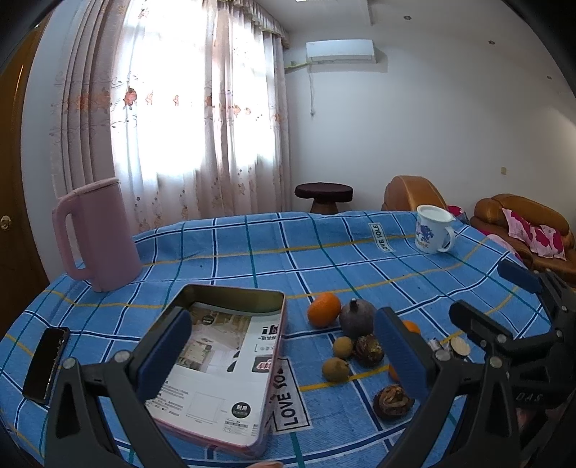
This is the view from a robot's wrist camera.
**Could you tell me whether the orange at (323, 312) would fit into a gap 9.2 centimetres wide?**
yep

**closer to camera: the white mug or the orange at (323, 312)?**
orange

